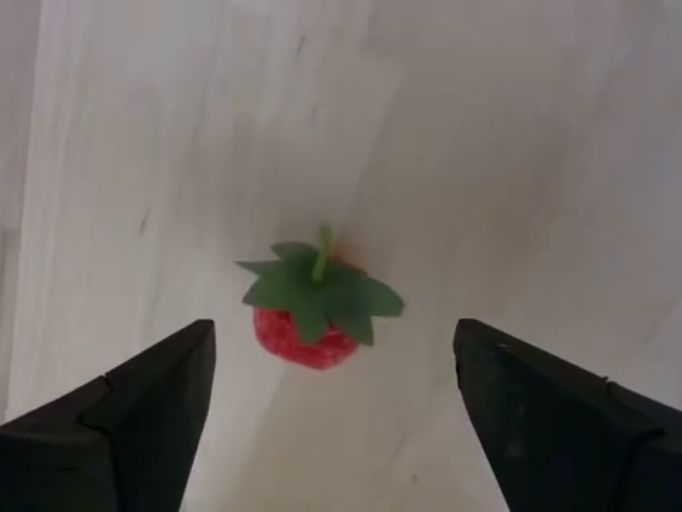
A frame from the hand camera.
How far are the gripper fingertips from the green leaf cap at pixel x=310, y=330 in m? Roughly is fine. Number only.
0.01
